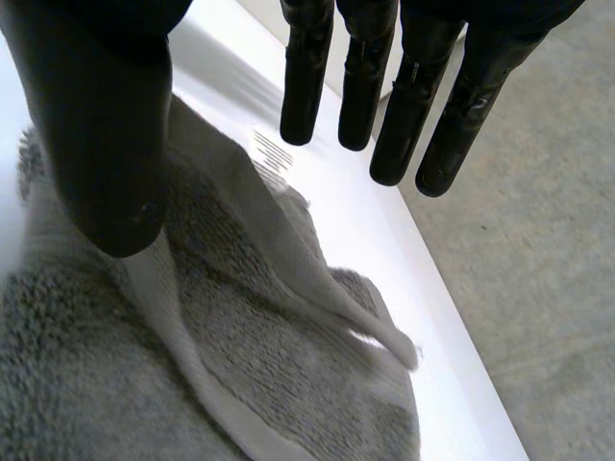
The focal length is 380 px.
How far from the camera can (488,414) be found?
1.609 ft

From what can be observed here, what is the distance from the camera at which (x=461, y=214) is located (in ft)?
2.15

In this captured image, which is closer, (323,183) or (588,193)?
(323,183)

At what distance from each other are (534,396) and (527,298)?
137mm

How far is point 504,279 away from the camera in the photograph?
589 millimetres

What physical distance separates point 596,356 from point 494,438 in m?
0.18

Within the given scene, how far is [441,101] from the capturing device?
2.425 ft

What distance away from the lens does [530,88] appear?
2.094ft

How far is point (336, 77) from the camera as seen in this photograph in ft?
2.38

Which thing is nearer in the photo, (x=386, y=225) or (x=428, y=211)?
(x=386, y=225)

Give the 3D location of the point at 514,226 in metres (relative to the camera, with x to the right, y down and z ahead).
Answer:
(0.335, -0.002, 0.600)

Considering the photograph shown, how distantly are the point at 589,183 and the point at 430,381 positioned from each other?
1.300ft

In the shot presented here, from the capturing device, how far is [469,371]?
1.683ft

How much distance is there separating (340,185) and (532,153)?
36.1 cm

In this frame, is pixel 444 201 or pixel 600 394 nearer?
pixel 600 394

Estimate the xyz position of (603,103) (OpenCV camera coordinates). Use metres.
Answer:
(0.453, -0.188, 0.567)

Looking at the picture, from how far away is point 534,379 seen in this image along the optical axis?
1.749ft

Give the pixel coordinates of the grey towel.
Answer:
(239, 365)
